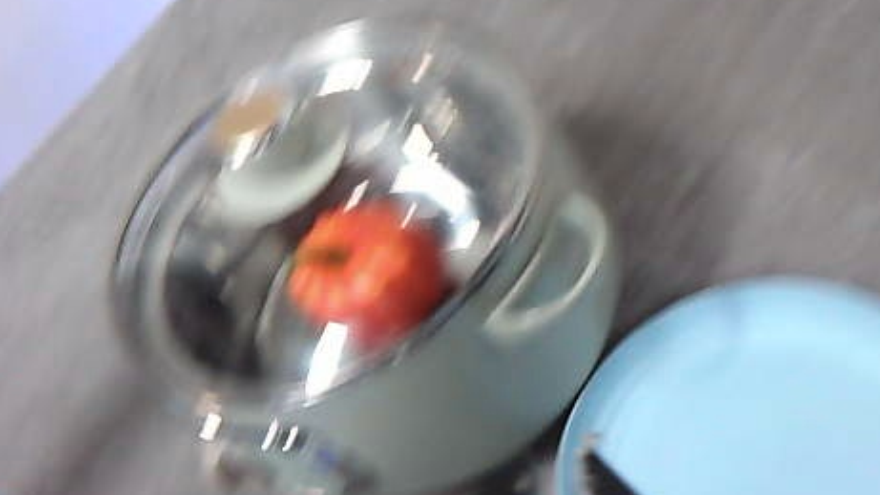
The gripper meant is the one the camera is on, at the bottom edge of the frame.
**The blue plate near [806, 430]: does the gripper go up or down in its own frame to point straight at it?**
down

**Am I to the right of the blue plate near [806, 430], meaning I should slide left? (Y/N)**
N

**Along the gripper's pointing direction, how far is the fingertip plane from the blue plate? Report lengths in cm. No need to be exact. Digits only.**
25

